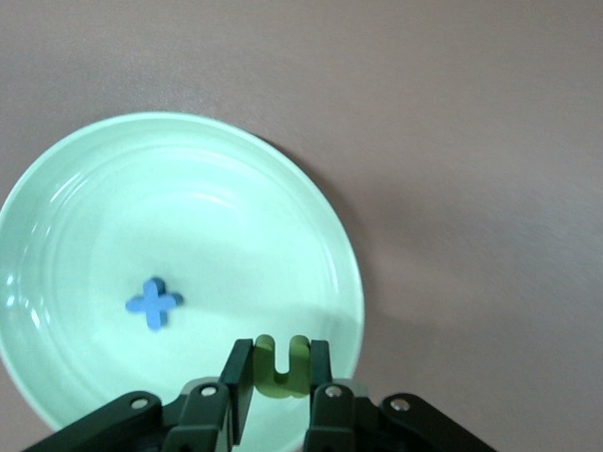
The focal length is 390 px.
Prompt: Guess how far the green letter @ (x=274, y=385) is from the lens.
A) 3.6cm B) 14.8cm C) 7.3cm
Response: B)

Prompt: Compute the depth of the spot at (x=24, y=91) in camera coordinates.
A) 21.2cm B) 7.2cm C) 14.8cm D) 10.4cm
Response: A)

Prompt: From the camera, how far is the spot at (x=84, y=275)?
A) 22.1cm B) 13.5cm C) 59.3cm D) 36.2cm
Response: A)

